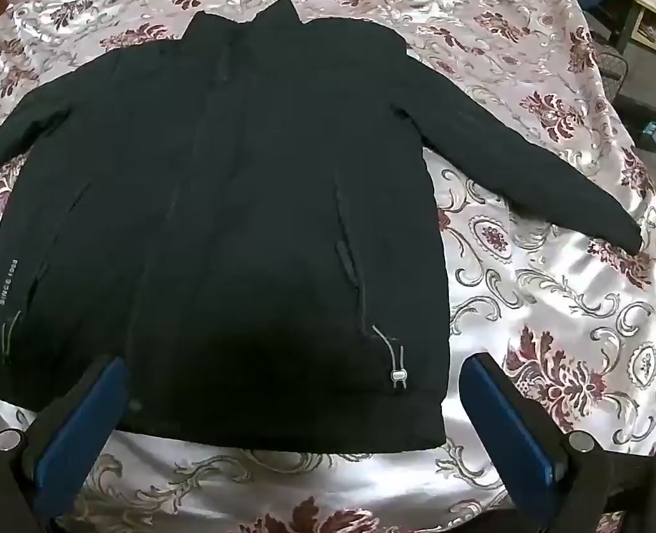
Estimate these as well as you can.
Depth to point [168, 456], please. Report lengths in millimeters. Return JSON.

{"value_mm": 318}

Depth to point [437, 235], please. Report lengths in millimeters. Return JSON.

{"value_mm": 391}

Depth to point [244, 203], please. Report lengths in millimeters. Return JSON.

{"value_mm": 403}

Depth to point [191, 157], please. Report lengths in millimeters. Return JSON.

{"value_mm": 456}

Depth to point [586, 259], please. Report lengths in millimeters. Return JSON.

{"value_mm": 469}

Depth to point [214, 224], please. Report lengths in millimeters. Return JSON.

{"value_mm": 385}

